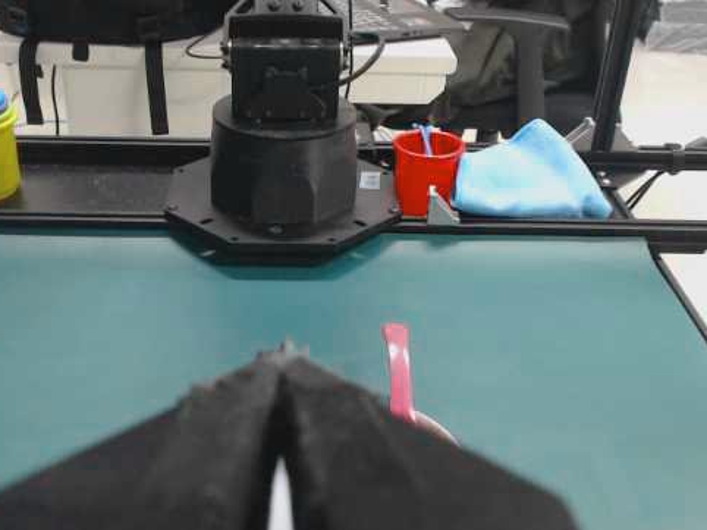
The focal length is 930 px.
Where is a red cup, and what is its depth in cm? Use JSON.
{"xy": [429, 168], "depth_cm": 79.5}
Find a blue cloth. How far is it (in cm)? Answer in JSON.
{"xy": [531, 175], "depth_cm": 84.0}
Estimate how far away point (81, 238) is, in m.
0.746
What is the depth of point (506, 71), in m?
1.816
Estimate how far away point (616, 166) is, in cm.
98.3
